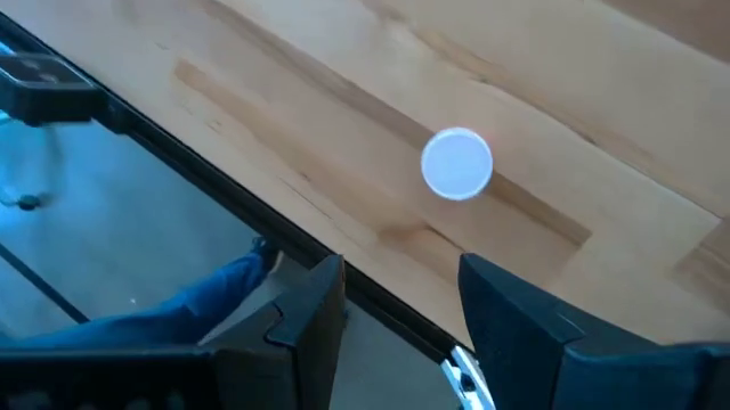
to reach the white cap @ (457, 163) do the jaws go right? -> yes
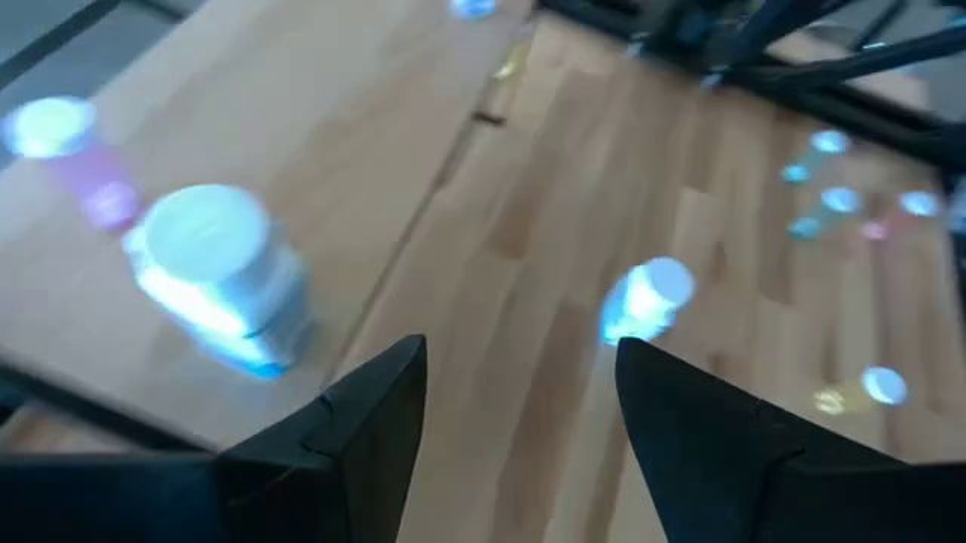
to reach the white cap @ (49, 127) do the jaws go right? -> no
